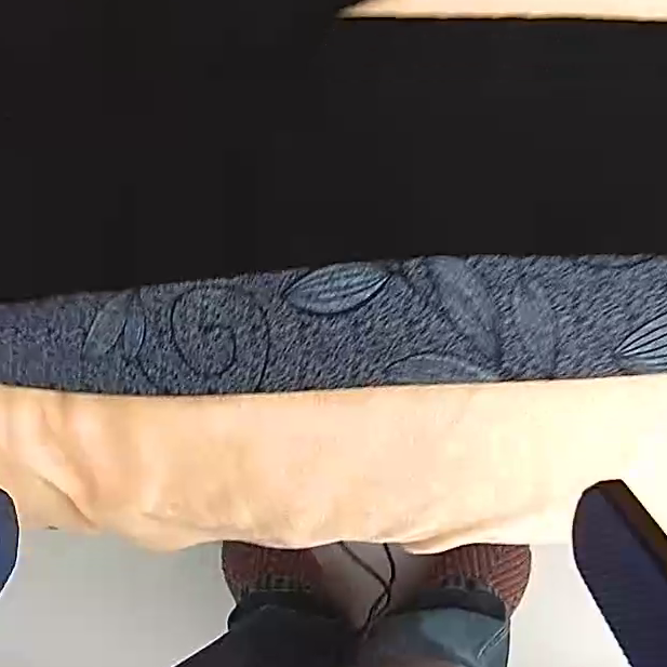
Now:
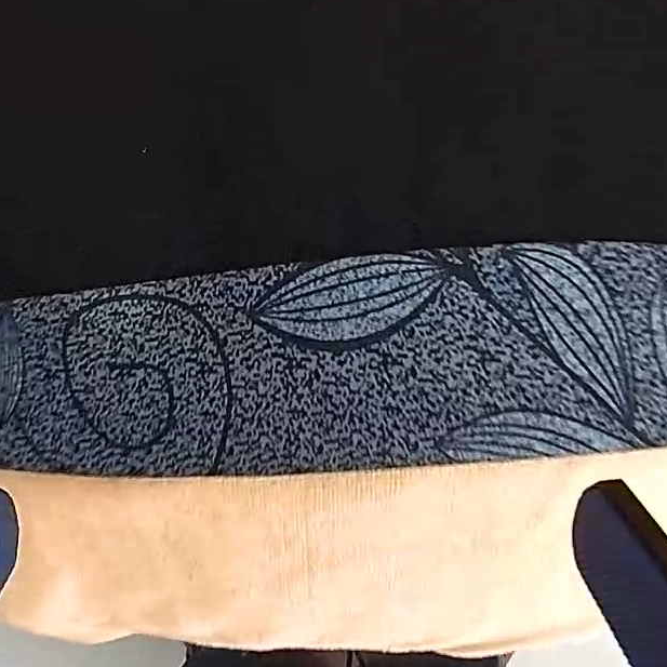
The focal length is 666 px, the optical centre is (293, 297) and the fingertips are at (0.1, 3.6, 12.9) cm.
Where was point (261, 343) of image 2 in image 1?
[287, 313]
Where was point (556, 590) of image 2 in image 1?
[475, 485]
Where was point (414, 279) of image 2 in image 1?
[372, 277]
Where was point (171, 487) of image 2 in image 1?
[232, 401]
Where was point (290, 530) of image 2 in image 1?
[304, 431]
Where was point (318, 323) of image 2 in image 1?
[318, 301]
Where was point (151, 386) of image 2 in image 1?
[223, 338]
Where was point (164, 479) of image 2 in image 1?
[229, 396]
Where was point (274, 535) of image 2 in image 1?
[294, 435]
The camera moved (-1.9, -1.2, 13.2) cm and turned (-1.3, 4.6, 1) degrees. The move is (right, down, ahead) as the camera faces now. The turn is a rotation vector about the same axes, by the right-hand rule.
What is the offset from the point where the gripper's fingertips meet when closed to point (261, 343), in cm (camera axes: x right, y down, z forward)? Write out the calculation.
Same point in image 1: (287, 313)
Lens distortion: small
Without the rotation = (287, 313) rotated by (1.3, -4.6, -1) degrees = (234, 298)
Disparity in y = 298 − 343 = -45 px
Pixels from centre = 298 − 297 = 1 px
Depth = (focal length × move down − pixels from centre × move ahead) / disparity = (666 × (-1.2) − 1 × 13.2) / (-45) = (-799.2 − 13.2) / (-45) = -812.4 / (-45) = 18.1 cm
Right of the camera = (x − centre x) × depth / focal length = (261 − 293) × 18.1 / 666 = -0.9 cm
Down from the camera = (y − centre y) × depth / focal length = (343 − 297) × 18.1 / 666 = 1.3 cm
Offset = (right, down, depth) − fingertips = (-0.9, 1.3, 18.1) − (0.1, 3.6, 12.9) = (-1.0, -2.3, 5.2) cm
Between the fingers? no
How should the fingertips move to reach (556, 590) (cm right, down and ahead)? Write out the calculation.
Same point in image 1: (475, 485)
Lens distortion: too large to triangulate
Depth ≈ 18.4 cm
Right of the camera ≈ 8.3 cm
Down from the camera ≈ 9.3 cm
Offset = (right, down, depth) − fingertips = (8.3, 9.3, 18.4) − (0.1, 3.6, 12.9) = (8.2, 5.7, 5.5) cm
Between the fingers? no
